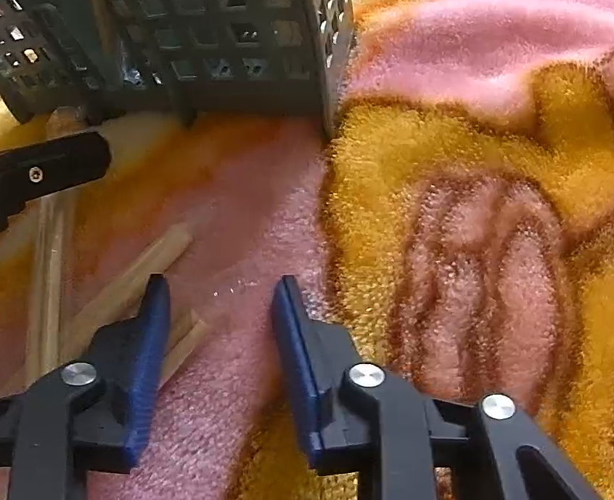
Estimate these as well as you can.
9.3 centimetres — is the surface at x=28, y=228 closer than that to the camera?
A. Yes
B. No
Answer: B.
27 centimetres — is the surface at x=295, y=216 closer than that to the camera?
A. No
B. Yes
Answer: B.
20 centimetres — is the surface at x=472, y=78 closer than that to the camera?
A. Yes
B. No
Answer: A.
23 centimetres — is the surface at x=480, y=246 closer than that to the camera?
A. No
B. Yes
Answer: B.
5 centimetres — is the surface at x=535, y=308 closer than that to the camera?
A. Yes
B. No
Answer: B.
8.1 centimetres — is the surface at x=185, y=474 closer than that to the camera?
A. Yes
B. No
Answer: B.
